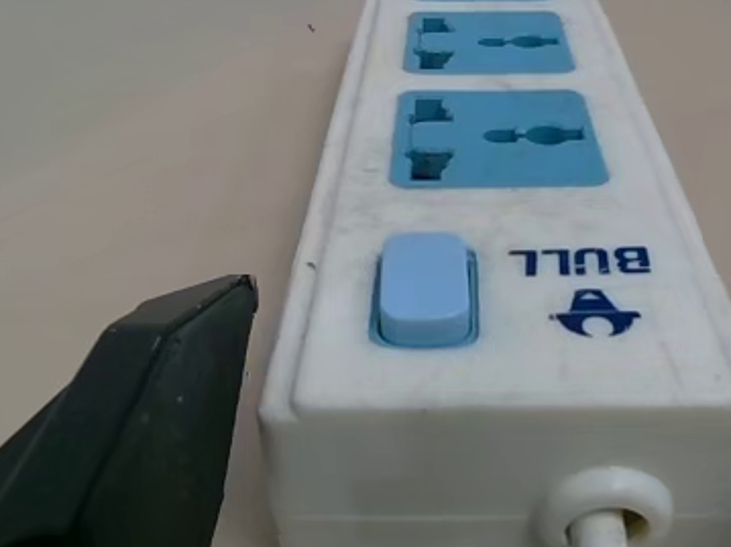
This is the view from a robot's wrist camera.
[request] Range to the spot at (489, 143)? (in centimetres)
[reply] about 13.0cm
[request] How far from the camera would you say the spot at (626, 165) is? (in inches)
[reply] about 4.8in
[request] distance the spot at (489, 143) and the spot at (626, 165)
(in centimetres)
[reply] about 2.2cm
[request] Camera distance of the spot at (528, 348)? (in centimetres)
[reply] about 9.2cm
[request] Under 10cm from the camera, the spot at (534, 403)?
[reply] yes
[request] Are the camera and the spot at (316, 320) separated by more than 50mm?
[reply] yes
